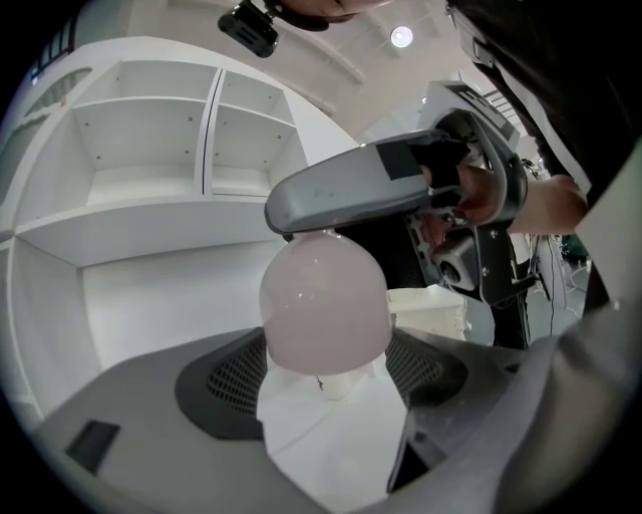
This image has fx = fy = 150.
How far does the spot at pixel (191, 295) lie from the point of view of this shot? [mm]

346

Need depth of the spot at pixel (388, 124) from the camera. [mm]

3958

How far is the spot at pixel (456, 325) from where the picture was taken? [mm]

588

Quick one: the spot at pixel (211, 319) or the spot at pixel (278, 246), which is farther out from the camera?

spot at pixel (278, 246)

What is the distance between the camera and the spot at pixel (255, 179)? [mm]

553

